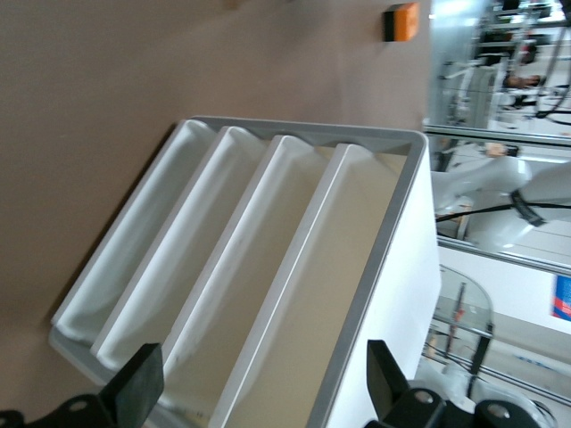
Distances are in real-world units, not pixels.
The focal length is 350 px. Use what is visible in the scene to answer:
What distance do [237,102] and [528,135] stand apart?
1197 mm

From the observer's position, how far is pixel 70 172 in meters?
0.324

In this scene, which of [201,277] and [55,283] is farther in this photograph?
[55,283]

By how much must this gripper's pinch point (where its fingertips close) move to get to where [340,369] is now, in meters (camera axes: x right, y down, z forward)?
(0.043, 0.032, 0.051)

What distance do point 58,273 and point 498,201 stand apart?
2.750 feet

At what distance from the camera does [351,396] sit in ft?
0.752

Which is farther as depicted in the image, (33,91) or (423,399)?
(33,91)

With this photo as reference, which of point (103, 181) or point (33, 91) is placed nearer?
point (33, 91)

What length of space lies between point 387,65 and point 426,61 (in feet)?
1.429

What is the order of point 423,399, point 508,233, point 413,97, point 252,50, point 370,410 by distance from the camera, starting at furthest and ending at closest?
point 413,97 > point 508,233 > point 252,50 > point 370,410 > point 423,399

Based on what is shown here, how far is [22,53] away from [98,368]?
265mm

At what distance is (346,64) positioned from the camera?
753 millimetres

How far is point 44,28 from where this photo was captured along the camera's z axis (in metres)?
0.285

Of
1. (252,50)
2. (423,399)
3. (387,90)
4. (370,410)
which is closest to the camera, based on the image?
(423,399)

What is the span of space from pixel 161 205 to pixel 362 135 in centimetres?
23.8

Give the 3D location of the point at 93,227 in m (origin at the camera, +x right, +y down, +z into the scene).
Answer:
(-0.201, 0.010, 0.354)

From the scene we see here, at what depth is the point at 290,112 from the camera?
0.609m

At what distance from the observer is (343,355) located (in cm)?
21.9

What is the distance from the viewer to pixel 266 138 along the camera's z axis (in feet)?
1.203

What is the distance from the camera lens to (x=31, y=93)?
0.940 feet

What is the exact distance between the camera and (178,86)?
15.95 inches

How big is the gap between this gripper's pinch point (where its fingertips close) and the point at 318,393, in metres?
0.073

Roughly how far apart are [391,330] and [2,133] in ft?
1.173

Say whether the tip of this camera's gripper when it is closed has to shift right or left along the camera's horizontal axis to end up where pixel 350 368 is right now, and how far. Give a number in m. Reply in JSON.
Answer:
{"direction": "right", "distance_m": 0.049}

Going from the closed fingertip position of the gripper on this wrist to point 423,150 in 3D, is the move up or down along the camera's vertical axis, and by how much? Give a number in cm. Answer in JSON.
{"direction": "up", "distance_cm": 11.5}

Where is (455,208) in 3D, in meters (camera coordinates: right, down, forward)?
(0.419, -0.025, 0.864)

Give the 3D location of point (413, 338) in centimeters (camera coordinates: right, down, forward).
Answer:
(14.5, 14.0, 39.9)
